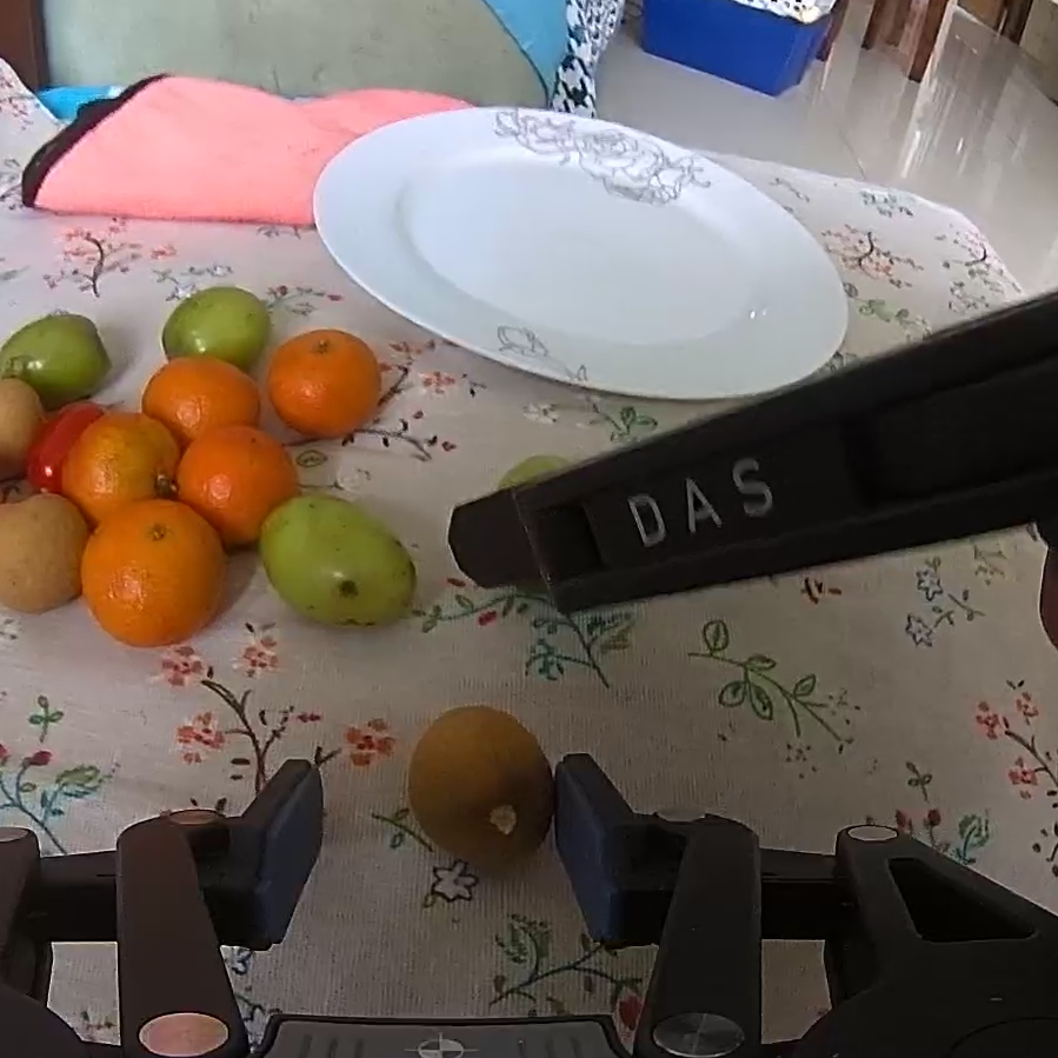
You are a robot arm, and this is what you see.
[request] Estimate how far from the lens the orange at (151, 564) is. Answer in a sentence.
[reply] It's 181 mm away.
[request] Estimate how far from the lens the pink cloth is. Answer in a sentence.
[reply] It's 325 mm away.
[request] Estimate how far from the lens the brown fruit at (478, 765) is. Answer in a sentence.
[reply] It's 151 mm away.
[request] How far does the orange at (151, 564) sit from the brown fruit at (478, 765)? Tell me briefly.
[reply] Somewhere around 83 mm.
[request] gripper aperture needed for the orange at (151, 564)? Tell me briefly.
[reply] Probably around 32 mm.
